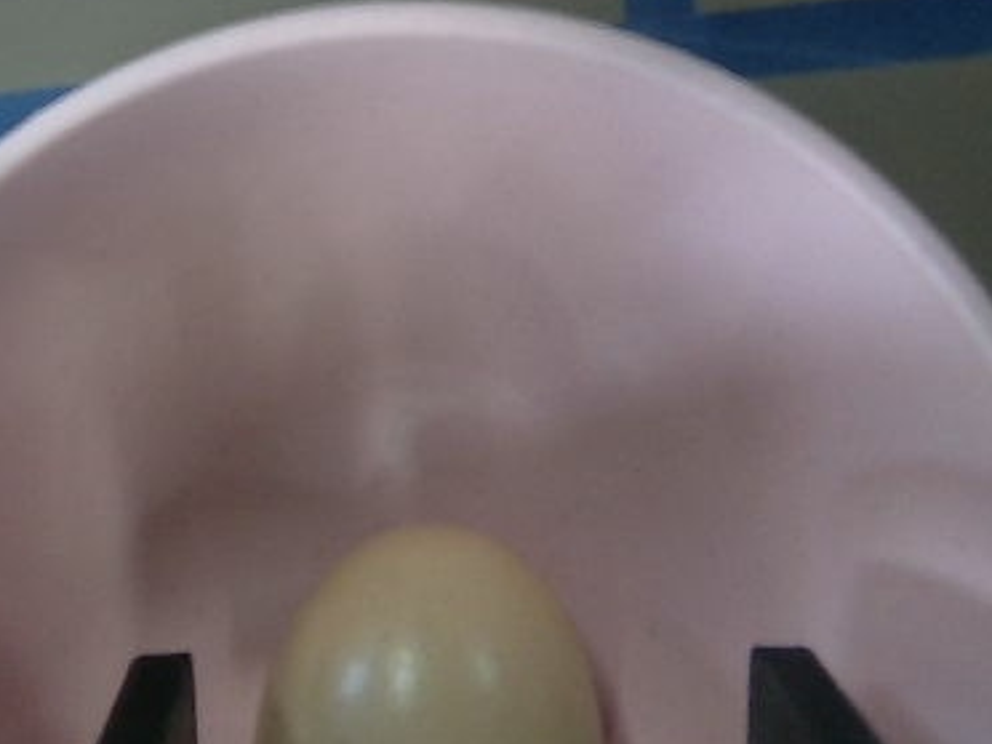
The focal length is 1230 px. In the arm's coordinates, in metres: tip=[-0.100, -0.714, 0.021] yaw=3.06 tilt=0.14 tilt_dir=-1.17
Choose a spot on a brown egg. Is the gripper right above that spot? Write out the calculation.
Brown egg: at (430, 710)
Where the gripper would land: (465, 705)
Gap right in the picture ~ -0.004 m
Gap up in the picture ~ 0.004 m
Picture right, in the arm's axes = (cos(yaw), sin(yaw)) = (cos(3.06), sin(3.06)) = (-0.997, 0.082)
Picture up, in the arm's axes = (-sin(yaw), cos(yaw)) = (-0.082, -0.997)
Move = gap right * picture right + gap up * picture up = -0.004 * (-0.997, 0.082) + 0.004 * (-0.082, -0.997) = (0.004, -0.004) m
Goal = tip + move = (-0.100, -0.714) + (0.004, -0.004) = (-0.096, -0.718) m
Distance to move = sqrt(0.004**2 + (-0.004)**2) = 0.006 m
Lined up (within 0.02 m)? 0.006 < 0.02, so yes
